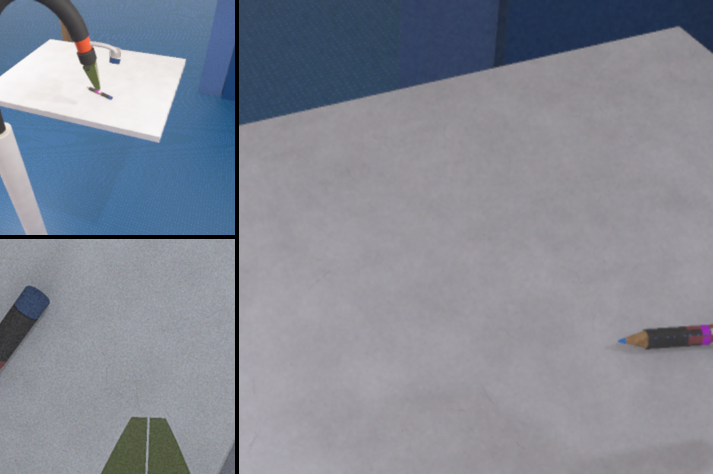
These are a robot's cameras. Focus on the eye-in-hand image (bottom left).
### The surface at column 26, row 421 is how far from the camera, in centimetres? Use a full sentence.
Relative to the camera, the surface at column 26, row 421 sits at a depth of 25.1 centimetres.

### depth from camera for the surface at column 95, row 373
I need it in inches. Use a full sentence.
Seen from the camera, the surface at column 95, row 373 lies at a depth of 9.2 inches.

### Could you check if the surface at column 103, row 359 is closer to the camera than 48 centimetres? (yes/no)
Yes.

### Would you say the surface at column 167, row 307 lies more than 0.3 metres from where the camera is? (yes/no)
No.

